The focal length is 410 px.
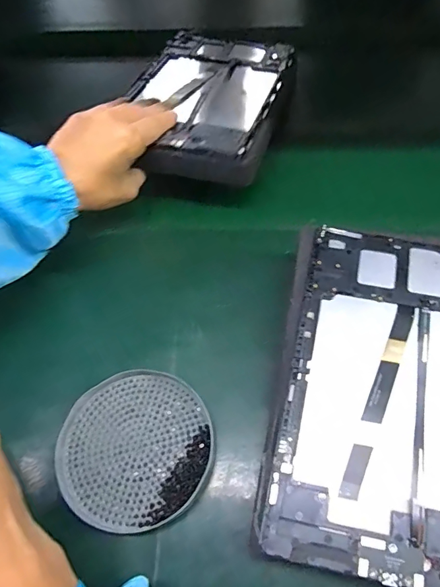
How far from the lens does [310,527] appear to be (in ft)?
0.770

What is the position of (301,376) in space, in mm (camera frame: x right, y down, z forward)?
(58, 59, 283)

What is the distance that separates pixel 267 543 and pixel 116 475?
128mm

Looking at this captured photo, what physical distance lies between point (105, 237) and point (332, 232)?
222 mm

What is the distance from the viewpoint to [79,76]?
58.7 cm

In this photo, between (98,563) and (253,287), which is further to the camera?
(253,287)

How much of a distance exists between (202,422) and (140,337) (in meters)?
0.101

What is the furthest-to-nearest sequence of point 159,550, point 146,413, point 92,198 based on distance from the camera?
point 92,198
point 146,413
point 159,550

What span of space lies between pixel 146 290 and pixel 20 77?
373 mm

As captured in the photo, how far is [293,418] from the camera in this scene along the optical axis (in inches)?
10.57

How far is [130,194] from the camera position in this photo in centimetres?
40.0

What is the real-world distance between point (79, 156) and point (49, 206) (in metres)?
0.051

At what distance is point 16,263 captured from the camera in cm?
35.5

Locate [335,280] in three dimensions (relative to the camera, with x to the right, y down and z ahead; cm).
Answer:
(9.0, -0.9, 31.6)

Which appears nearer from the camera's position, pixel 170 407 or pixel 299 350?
pixel 299 350

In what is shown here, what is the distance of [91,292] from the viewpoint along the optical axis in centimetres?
40.0

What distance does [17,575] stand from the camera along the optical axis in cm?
19.7

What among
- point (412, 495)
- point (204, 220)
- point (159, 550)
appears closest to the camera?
point (412, 495)

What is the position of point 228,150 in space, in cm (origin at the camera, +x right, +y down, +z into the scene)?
(1.0, -12.8, 38.7)

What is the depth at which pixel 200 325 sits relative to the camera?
0.360m

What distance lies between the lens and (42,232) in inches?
13.53

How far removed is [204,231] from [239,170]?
0.070 metres

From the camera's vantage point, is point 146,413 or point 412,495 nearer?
point 412,495
